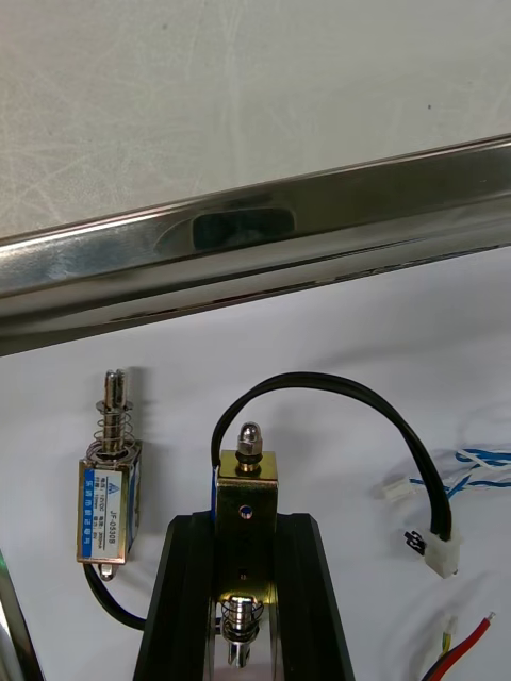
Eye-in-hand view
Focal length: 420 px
If I drew a straight line from the spot at pixel column 103, row 547 to the spot at pixel column 483, row 146, how long would it be?
Options: 13cm | 25cm

13cm

The spot at pixel column 177, row 465 and the spot at pixel column 138, row 233: which is further from the camera?
Options: the spot at pixel column 138, row 233 | the spot at pixel column 177, row 465

the spot at pixel column 177, row 465

The spot at pixel column 371, row 133 is less than 20cm from camera, true?
Options: No | Yes

Yes

How much further from the lens than the spot at pixel column 483, row 146 is the spot at pixel column 103, row 547? A rough figure will do.

3cm.

How far back from the lens is the spot at pixel column 458, row 47?
Options: 6cm | 11cm

11cm

What distance is there between the spot at pixel column 138, row 233 and the spot at pixel column 177, row 465?
Options: 15cm | 7cm | 32cm

7cm

Is the separation between the spot at pixel column 360, row 450 and the camera under 6.4cm?
Options: No | Yes

No

